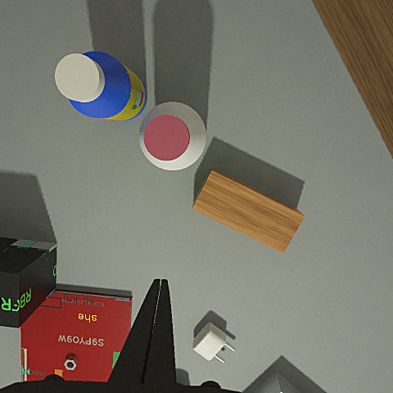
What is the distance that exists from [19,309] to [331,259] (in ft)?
1.051

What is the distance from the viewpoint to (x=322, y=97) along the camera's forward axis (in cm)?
35.8

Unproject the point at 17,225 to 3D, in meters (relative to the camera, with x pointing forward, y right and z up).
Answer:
(0.392, -0.203, -0.033)

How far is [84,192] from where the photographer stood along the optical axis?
1.255 feet

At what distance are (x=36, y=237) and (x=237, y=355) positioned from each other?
27.0 cm

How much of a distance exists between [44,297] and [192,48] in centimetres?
30.4

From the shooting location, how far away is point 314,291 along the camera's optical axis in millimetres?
397

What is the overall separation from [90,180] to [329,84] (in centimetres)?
26.6

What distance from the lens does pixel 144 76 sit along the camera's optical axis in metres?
0.358

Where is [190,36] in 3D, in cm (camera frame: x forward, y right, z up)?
(35.0, -0.6, 15.9)

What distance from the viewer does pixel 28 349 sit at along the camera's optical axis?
1.346 feet

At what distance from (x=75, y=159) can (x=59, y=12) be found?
147mm

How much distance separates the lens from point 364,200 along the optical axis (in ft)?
1.234

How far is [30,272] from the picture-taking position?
335 mm

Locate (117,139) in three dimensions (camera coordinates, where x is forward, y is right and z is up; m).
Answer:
(0.371, -0.084, 0.060)

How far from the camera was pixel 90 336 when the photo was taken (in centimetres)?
40.5

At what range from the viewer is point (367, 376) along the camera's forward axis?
0.415 m
